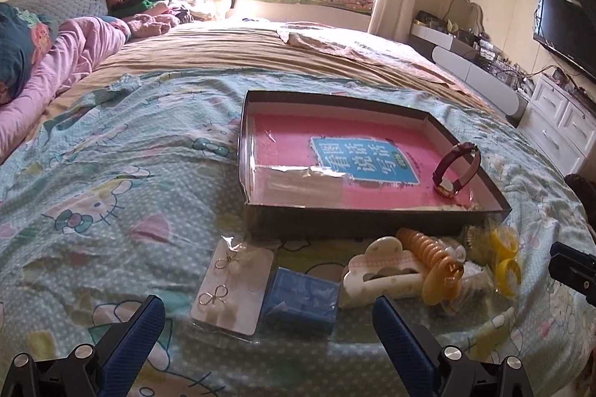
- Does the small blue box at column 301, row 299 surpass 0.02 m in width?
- yes
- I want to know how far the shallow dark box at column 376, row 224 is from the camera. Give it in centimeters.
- 18.9 cm
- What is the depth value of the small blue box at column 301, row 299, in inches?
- 5.7 in
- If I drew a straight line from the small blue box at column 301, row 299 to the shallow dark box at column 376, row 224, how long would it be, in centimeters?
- 9.1 cm
